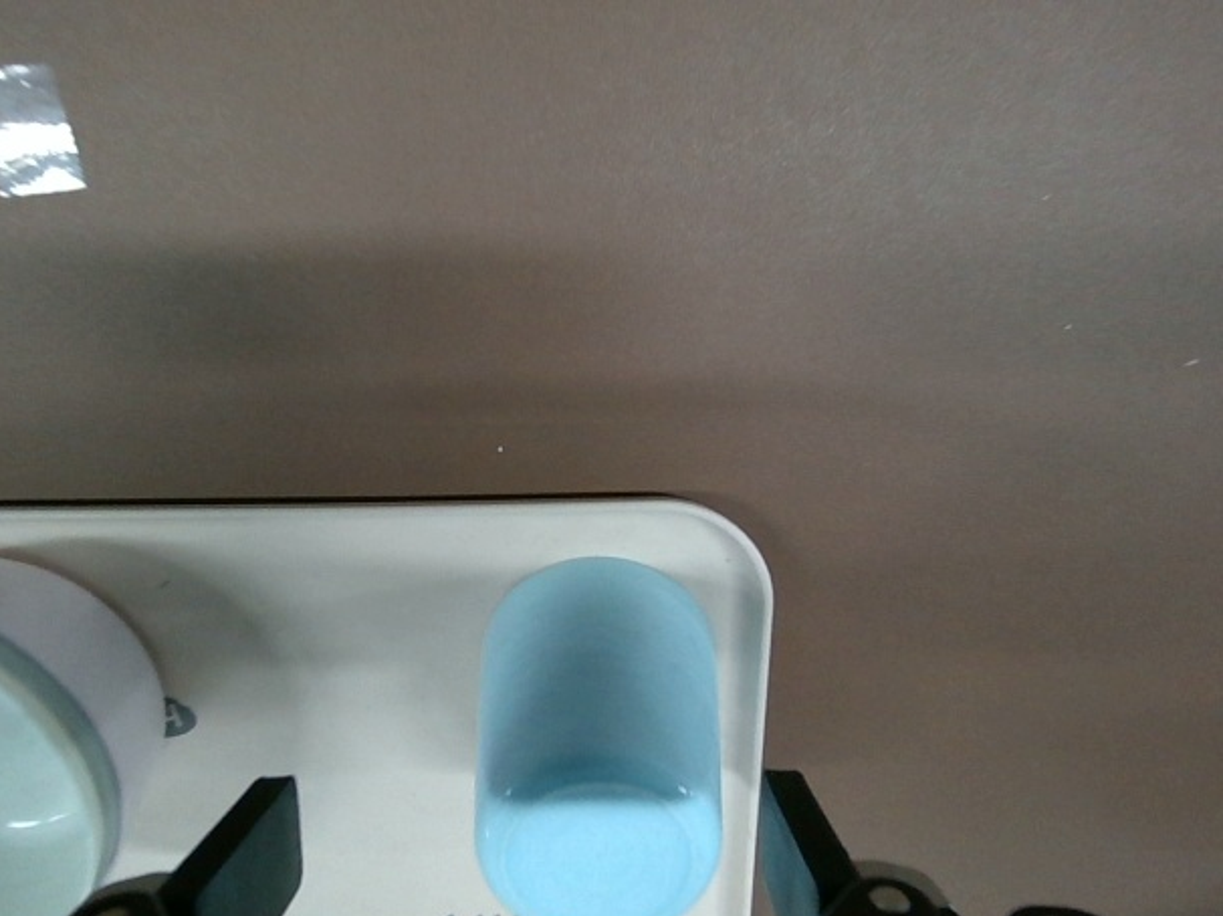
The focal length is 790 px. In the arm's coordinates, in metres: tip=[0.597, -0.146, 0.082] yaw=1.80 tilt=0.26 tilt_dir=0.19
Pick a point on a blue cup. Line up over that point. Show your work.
Blue cup: at (598, 797)
Going straight down, the gripper lands at: (538, 745)
Offset right in the image ≈ 0.014 m
Offset up in the image ≈ -0.003 m
Image right, in the arm's axes = (cos(yaw), sin(yaw)) = (cos(1.80), sin(1.80)) = (-0.227, 0.974)
Image up, in the arm's axes = (-sin(yaw), cos(yaw)) = (-0.974, -0.227)
Move = offset right * image right + offset up * image up = 0.014 * (-0.227, 0.974) + (-0.003) * (-0.974, -0.227) = (0.000, 0.014) m
Target = tip + move = (0.597, -0.146) + (0.000, 0.014) = (0.597, -0.132) m
Length of the move = sqrt(0.000^2 + 0.014^2) = 0.014 m
Lined up to begin with (within 0.02 m)? 0.014 < 0.02, so yes
